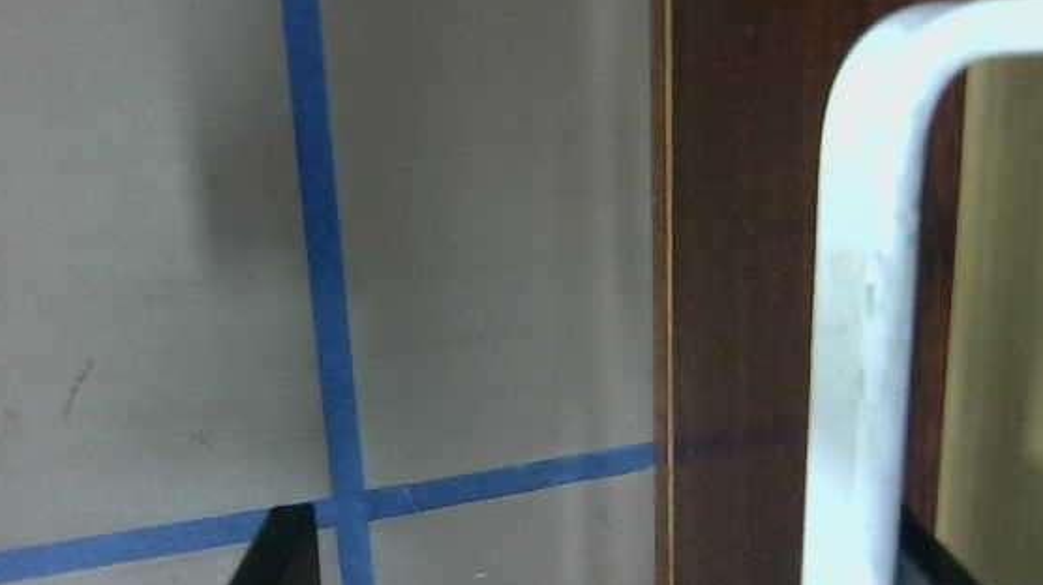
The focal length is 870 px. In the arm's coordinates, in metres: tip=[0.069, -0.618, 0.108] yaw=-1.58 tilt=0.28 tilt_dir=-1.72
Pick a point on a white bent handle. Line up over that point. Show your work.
White bent handle: pixel (897, 72)
Where the gripper would land: (450, 343)
Error right in the picture ≈ 0.038 m
Error up in the picture ≈ 0.080 m
Picture right, in the arm's axes = (cos(yaw), sin(yaw)) = (cos(-1.58), sin(-1.58)) = (-0.009, -1.000)
Picture up, in the arm's axes = (-sin(yaw), cos(yaw)) = (1.000, -0.009)
Move = error right × picture right + error up × picture up = 0.038 × (-0.009, -1.000) + 0.080 × (1.000, -0.009) = (0.080, -0.039) m
New position = tip + move = (0.069, -0.618) + (0.080, -0.039) = (0.149, -0.657) m
Length of the move = √(0.080² + (-0.039)²) = 0.089 m
Lined up already (within 0.02 m)? 0.089 ≥ 0.02, so no
